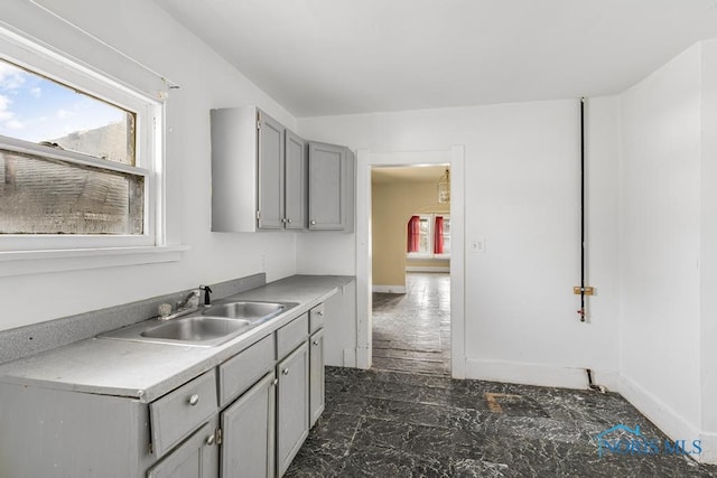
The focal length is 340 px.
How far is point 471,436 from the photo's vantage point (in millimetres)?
2293

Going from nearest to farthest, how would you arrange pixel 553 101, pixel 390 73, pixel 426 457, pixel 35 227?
pixel 35 227 → pixel 426 457 → pixel 390 73 → pixel 553 101

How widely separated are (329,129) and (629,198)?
8.89ft

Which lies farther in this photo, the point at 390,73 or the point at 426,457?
the point at 390,73

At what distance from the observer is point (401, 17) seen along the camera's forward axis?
1.88 meters

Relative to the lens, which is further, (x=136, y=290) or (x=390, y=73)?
(x=390, y=73)

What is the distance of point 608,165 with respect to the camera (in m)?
2.94

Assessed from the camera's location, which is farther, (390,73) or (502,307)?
(502,307)

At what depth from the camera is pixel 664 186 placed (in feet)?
7.82

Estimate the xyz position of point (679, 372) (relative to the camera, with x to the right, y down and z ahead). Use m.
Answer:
(2.11, 0.88, 2.26)

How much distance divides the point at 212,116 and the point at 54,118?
3.11 feet

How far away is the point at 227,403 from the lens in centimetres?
136

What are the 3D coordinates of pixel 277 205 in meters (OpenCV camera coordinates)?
(-0.58, -0.24, 2.45)

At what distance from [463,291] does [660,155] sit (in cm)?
177

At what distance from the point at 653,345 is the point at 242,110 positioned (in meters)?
3.33

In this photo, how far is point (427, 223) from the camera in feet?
35.6

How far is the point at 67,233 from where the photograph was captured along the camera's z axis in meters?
1.40

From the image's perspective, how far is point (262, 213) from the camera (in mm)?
2227

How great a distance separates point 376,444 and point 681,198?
253 centimetres

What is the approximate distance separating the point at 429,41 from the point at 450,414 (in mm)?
2583

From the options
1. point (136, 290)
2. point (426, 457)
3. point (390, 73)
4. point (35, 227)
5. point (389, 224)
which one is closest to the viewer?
point (35, 227)

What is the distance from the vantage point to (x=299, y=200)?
2828 mm

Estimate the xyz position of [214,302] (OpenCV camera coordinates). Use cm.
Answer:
(-89, 39, 212)
